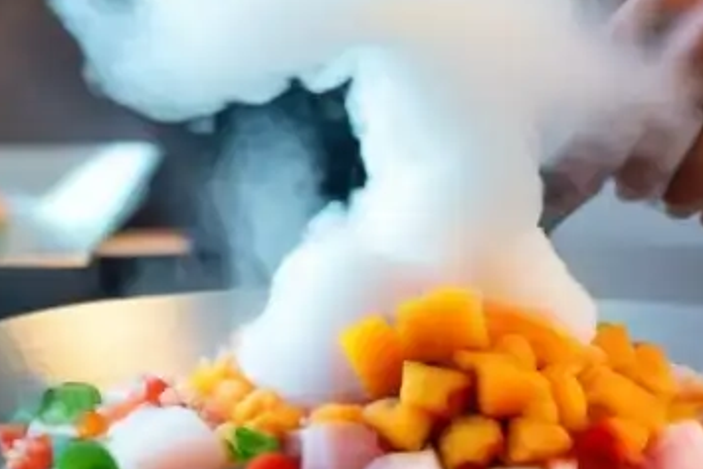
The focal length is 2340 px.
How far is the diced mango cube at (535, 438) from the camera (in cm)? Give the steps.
Edges: (506, 441), (572, 441)
Real span ~ 2.6 cm
Apparent span = 572 - 506 = 66 px
Distance from the camera = focal length * real span / apparent span = 2340 * 2.6 / 66 = 92.2 cm
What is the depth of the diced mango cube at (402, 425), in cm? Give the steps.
Edges: (364, 408), (429, 440)
Real span ~ 2.9 cm
Apparent span = sqrt((429 - 364)**2 + (440 - 408)**2) = 72 px
Distance from the camera = focal length * real span / apparent span = 2340 * 2.9 / 72 = 94.2 cm
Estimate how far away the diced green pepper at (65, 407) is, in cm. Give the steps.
Edges: (37, 407), (102, 402)
Real span ~ 3.0 cm
Apparent span = sqrt((102 - 37)**2 + (407 - 402)**2) = 65 px
Distance from the camera = focal length * real span / apparent span = 2340 * 3.0 / 65 = 108.0 cm
